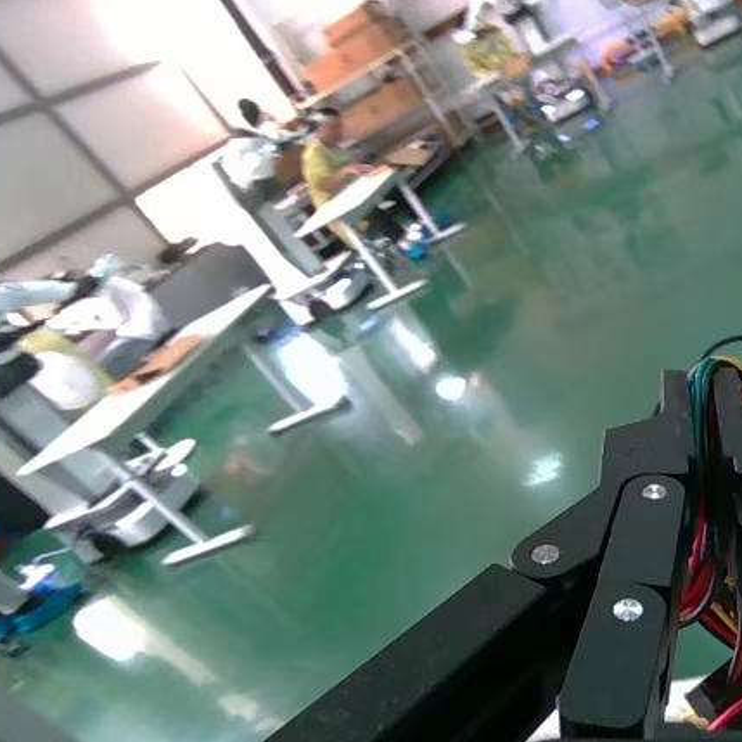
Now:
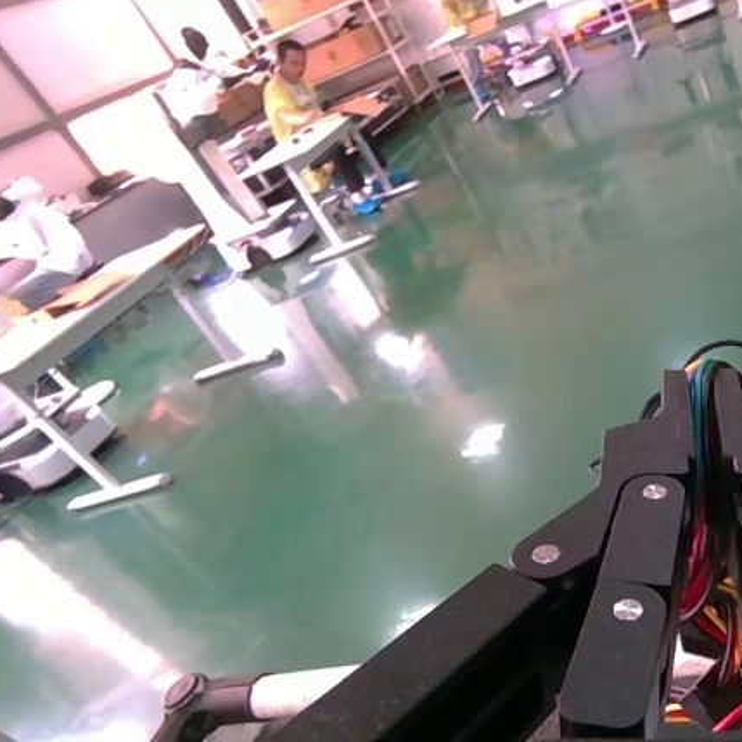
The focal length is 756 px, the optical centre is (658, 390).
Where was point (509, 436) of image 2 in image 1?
[567, 466]
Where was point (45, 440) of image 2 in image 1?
[139, 499]
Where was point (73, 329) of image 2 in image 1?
[158, 394]
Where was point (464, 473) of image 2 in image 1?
[527, 505]
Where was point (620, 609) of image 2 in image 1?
on the gripper
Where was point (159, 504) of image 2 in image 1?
[246, 554]
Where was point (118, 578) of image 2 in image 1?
[212, 628]
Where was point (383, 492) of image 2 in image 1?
[454, 530]
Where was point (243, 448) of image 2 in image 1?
[318, 496]
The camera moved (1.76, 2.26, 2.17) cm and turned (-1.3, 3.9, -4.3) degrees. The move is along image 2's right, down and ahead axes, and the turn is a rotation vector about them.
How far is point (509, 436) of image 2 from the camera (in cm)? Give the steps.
Match in image 1: (567, 466)
Lens distortion: small
With the camera's turn undone = (567, 466) rotated by (1.3, -3.9, 4.3) degrees = (510, 440)
Shift in y = 440 − 436 = 4 px, too small to triangulate
Depth by eye ≈ 253.8 cm
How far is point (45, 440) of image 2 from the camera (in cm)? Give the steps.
Match in image 1: (139, 499)
Lens distortion: too large to triangulate
Depth by eye ≈ 345.2 cm
